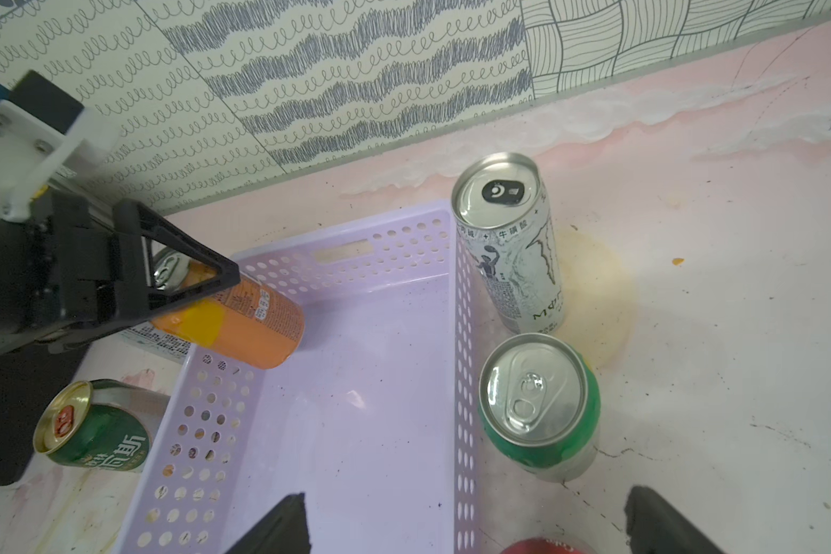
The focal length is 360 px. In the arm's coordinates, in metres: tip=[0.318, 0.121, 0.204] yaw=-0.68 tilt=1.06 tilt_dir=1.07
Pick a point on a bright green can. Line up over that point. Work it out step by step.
Bright green can: pixel (538, 394)
Going straight down, the gripper lands at: (548, 538)
Error right in the image ≈ 0.014 m (measured parallel to the ground, though from here the point appears left of the landing spot)
Error up in the image ≈ 0.054 m
Image right, in the arm's axes = (cos(yaw), sin(yaw)) = (cos(-0.68), sin(-0.68)) = (0.778, -0.629)
Image up, in the arm's axes = (-sin(yaw), cos(yaw)) = (0.629, 0.778)
Move = error right × image right + error up × image up = 0.014 × (0.778, -0.629) + 0.054 × (0.629, 0.778) = (0.045, 0.033) m
Goal = tip + move = (0.318, 0.121) + (0.045, 0.033) = (0.363, 0.154) m
Distance to move = √(0.045² + 0.033²) = 0.056 m
Lined up before moving (within 0.02 m)? 0.056 ≥ 0.02, so no
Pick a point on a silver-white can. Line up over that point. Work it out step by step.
Silver-white can: pixel (499, 194)
Going straight down, the gripper lands at: (548, 538)
Error right in the image ≈ 0.007 m (measured parallel to the ground, though from here the point appears left of the landing spot)
Error up in the image ≈ 0.154 m
Image right, in the arm's axes = (cos(yaw), sin(yaw)) = (cos(-0.68), sin(-0.68)) = (0.778, -0.629)
Image up, in the arm's axes = (-sin(yaw), cos(yaw)) = (0.629, 0.778)
Move = error right × image right + error up × image up = 0.007 × (0.778, -0.629) + 0.154 × (0.629, 0.778) = (0.102, 0.115) m
Goal = tip + move = (0.318, 0.121) + (0.102, 0.115) = (0.420, 0.236) m
Distance to move = √(0.102² + 0.115²) = 0.154 m
Lined up before moving (within 0.02 m)? 0.154 ≥ 0.02, so no
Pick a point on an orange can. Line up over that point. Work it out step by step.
Orange can: pixel (247, 322)
Going straight down, the gripper lands at: (548, 538)
Error right in the image ≈ -0.221 m
Error up in the image ≈ 0.139 m
Image right, in the arm's axes = (cos(yaw), sin(yaw)) = (cos(-0.68), sin(-0.68)) = (0.778, -0.629)
Image up, in the arm's axes = (-sin(yaw), cos(yaw)) = (0.629, 0.778)
Move = error right × image right + error up × image up = -0.221 × (0.778, -0.629) + 0.139 × (0.629, 0.778) = (-0.085, 0.247) m
Goal = tip + move = (0.318, 0.121) + (-0.085, 0.247) = (0.233, 0.368) m
Distance to move = √((-0.085)² + 0.247²) = 0.261 m
Lined up before moving (within 0.02 m)? 0.261 ≥ 0.02, so no
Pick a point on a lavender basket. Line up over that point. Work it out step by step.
Lavender basket: pixel (350, 427)
Going straight down, the gripper lands at: (548, 538)
Error right in the image ≈ -0.169 m
Error up in the image ≈ 0.080 m
Image right, in the arm's axes = (cos(yaw), sin(yaw)) = (cos(-0.68), sin(-0.68)) = (0.778, -0.629)
Image up, in the arm's axes = (-sin(yaw), cos(yaw)) = (0.629, 0.778)
Move = error right × image right + error up × image up = -0.169 × (0.778, -0.629) + 0.080 × (0.629, 0.778) = (-0.081, 0.169) m
Goal = tip + move = (0.318, 0.121) + (-0.081, 0.169) = (0.237, 0.290) m
Distance to move = √((-0.081)² + 0.169²) = 0.187 m
Lined up before moving (within 0.02 m)? 0.187 ≥ 0.02, so no
